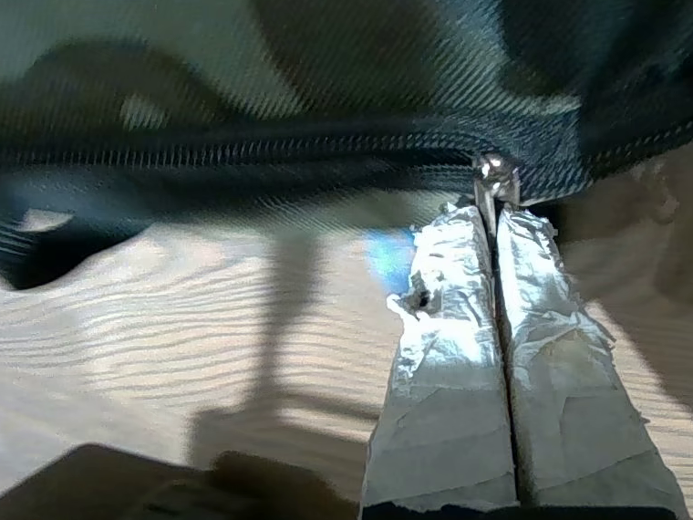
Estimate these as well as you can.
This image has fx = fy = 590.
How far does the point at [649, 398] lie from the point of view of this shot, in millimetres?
278 millimetres.
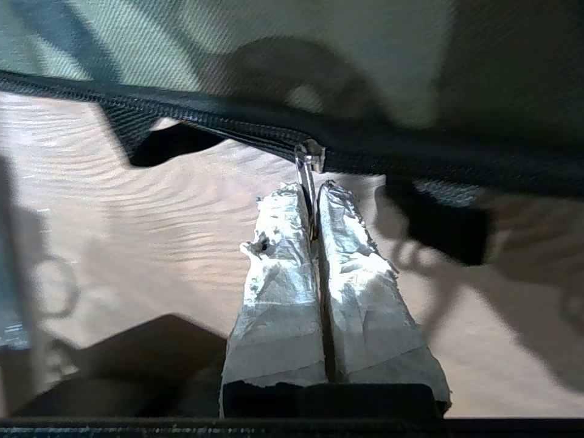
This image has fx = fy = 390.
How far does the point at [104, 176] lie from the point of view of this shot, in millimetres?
384 millimetres.
